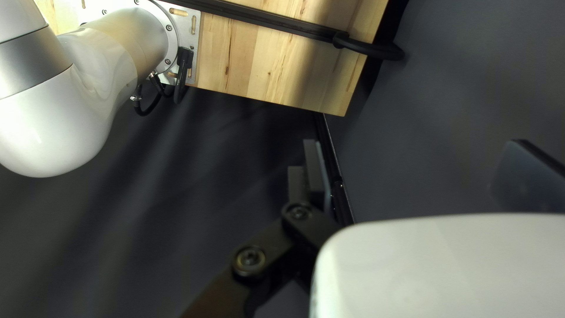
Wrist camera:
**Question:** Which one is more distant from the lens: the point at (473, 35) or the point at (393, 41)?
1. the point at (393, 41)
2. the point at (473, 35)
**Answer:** 1

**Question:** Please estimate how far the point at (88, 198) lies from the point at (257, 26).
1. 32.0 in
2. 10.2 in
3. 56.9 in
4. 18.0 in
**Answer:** 4

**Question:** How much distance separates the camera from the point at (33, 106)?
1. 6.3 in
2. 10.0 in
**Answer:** 2

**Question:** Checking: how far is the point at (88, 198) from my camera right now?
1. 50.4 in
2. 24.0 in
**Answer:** 2

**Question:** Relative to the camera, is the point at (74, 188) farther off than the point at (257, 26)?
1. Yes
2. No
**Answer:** 1

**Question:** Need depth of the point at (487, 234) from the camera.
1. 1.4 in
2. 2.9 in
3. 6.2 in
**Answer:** 2

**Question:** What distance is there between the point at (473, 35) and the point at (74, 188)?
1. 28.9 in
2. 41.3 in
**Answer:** 1

